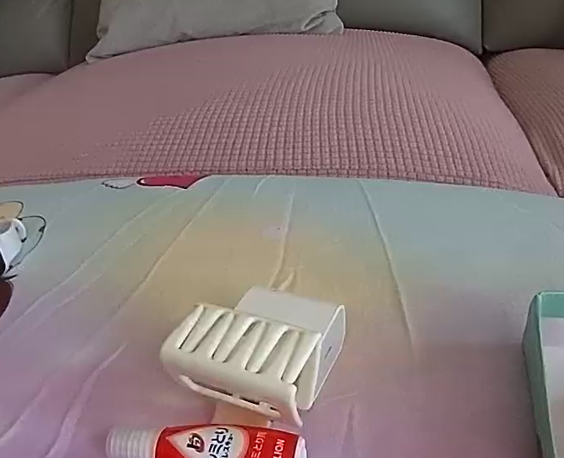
What distance is the spot at pixel 402,171 from the camera at in millimeters?
Answer: Measured from the camera, the spot at pixel 402,171 is 380 mm away.
What distance is the spot at pixel 67,453 from the camera at in millimeters?
Answer: Measured from the camera, the spot at pixel 67,453 is 181 mm away.
What distance is the spot at pixel 306,153 from the camera at in millimeters?
Answer: Measured from the camera, the spot at pixel 306,153 is 405 mm away.
What distance is the spot at pixel 266,146 from the camera at in millimeters?
Answer: Measured from the camera, the spot at pixel 266,146 is 419 mm away.
What distance is the spot at pixel 289,34 from the camera at in millimeters?
Answer: Measured from the camera, the spot at pixel 289,34 is 726 mm away.
What distance is the spot at pixel 217,107 from the camera at in millimeters?
Answer: Measured from the camera, the spot at pixel 217,107 is 495 mm away.
Looking at this photo, what's the depth of the spot at pixel 395,125 in millimeters?
Answer: The spot at pixel 395,125 has a depth from the camera of 436 mm.
